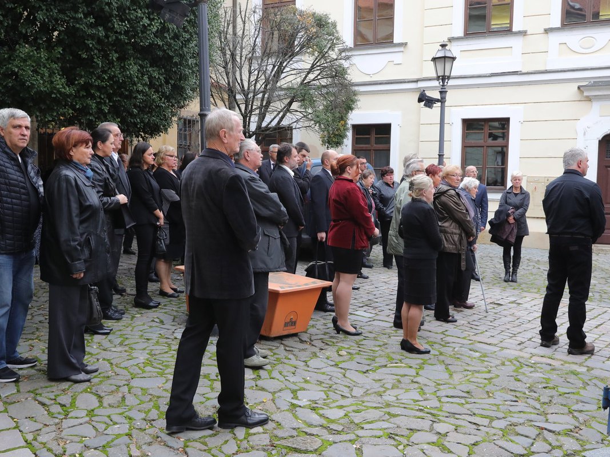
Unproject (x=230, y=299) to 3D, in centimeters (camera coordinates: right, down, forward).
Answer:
(-46, 43, 368)

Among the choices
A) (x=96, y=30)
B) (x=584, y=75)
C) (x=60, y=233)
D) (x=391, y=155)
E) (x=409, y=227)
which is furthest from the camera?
(x=391, y=155)

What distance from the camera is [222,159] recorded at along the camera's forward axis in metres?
3.75

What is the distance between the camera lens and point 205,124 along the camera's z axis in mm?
3840

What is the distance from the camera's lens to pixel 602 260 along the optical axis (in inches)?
507

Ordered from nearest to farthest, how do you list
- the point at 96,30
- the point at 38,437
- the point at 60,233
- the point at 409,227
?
the point at 38,437 → the point at 60,233 → the point at 409,227 → the point at 96,30

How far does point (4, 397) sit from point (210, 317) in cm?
173

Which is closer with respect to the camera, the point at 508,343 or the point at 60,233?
the point at 60,233

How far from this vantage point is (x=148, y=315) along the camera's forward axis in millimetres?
6825

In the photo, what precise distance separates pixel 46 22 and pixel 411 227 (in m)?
5.97

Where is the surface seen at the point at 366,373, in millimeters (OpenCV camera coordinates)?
(522, 1236, 5120)

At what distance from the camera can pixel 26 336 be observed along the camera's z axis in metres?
5.83

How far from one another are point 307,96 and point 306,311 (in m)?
9.76

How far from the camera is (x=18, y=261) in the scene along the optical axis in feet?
15.0

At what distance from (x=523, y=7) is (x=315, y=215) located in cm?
1040

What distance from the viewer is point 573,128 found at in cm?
1441

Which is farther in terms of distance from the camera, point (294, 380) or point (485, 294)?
point (485, 294)

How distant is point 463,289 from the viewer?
7797mm

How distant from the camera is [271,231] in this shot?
515cm

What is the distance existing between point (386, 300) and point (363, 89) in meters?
10.3

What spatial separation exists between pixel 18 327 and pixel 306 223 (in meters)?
5.00

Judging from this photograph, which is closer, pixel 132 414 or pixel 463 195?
pixel 132 414

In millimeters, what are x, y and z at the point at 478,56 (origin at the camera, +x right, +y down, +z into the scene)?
(4511, -4473, 15587)
